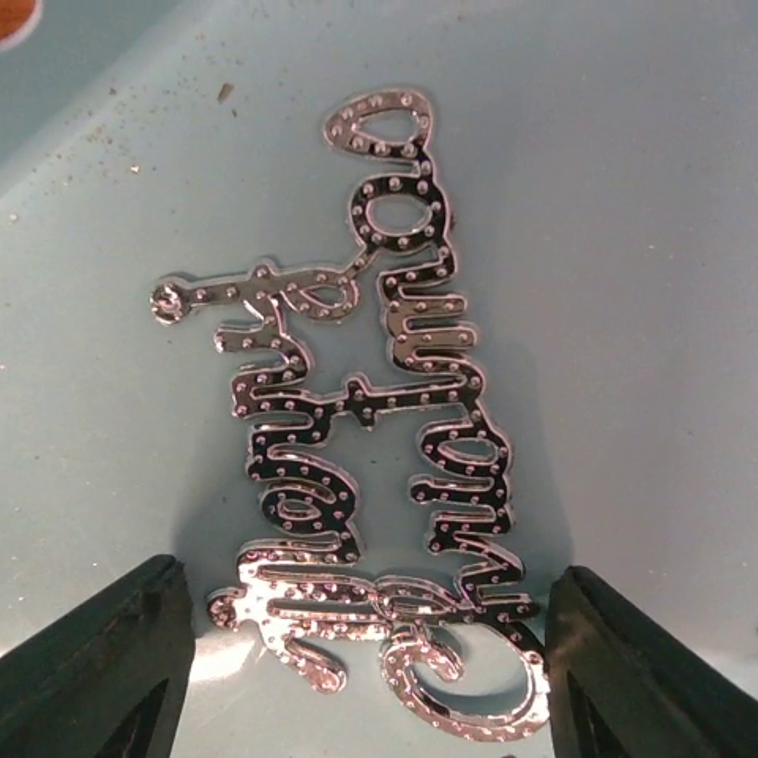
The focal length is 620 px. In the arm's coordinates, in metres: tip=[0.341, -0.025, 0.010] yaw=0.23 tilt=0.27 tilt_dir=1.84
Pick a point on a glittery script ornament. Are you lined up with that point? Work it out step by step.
Glittery script ornament: pixel (296, 592)
Where the gripper would land: (376, 583)
Gap right in the picture ≈ -0.013 m
Gap up in the picture ≈ -0.001 m
Picture right, in the arm's axes = (cos(yaw), sin(yaw)) = (cos(0.23), sin(0.23)) = (0.974, 0.228)
Picture up, in the arm's axes = (-sin(yaw), cos(yaw)) = (-0.228, 0.974)
Move = gap right × picture right + gap up × picture up = -0.013 × (0.974, 0.228) + (-0.001) × (-0.228, 0.974) = (-0.012, -0.004) m
Goal = tip + move = (0.341, -0.025) + (-0.012, -0.004) = (0.329, -0.029) m
Length of the move = √((-0.012)² + (-0.004)²) = 0.013 m
Lined up (within 0.02 m)? 0.013 < 0.02, so yes
